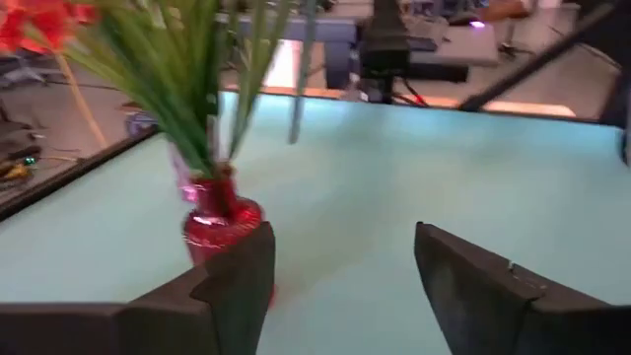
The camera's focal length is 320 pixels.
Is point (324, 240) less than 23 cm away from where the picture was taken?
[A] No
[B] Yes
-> A
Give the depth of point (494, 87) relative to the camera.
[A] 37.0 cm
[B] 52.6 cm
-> B
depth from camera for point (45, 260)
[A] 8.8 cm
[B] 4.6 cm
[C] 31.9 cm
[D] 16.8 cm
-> C
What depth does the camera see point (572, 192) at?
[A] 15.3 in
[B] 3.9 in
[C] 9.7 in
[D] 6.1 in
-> A
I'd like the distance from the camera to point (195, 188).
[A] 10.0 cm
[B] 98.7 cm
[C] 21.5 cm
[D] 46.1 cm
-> C
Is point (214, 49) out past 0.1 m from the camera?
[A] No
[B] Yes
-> B
